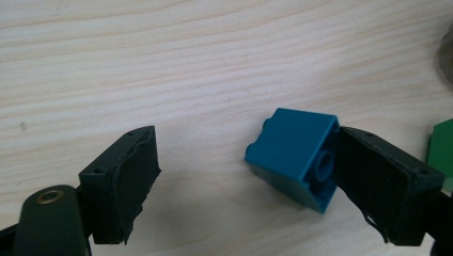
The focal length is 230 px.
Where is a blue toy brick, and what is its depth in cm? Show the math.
Location: (293, 155)
Edges: (261, 131), (333, 167)
Size in pixels = sqrt((333 - 261)**2 + (167 - 131)**2) = 80 px
Actual size ~ 3.1 cm
Distance from the camera = focal length * actual size / size in pixels = 230 * 3.1 / 80 = 8.9 cm
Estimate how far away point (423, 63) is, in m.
0.14
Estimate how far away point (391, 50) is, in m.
0.14
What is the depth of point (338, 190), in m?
0.11
